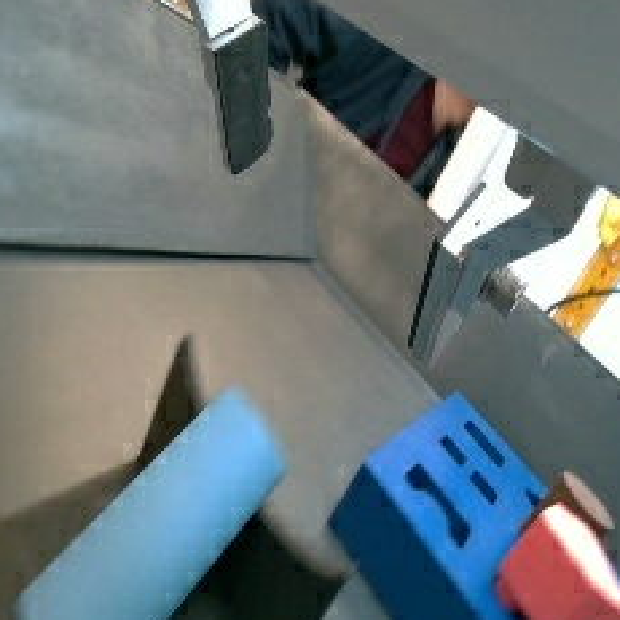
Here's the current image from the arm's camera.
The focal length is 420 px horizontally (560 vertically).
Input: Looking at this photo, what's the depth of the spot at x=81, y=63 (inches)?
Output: 14.3 in
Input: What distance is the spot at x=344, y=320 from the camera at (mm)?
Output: 570 mm
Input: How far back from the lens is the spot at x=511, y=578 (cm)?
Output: 26.0 cm
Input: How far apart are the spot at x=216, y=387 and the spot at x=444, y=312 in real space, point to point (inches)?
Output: 9.6 in
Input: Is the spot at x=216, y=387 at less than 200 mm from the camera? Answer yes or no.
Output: no
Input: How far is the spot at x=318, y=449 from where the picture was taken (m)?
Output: 0.353 m
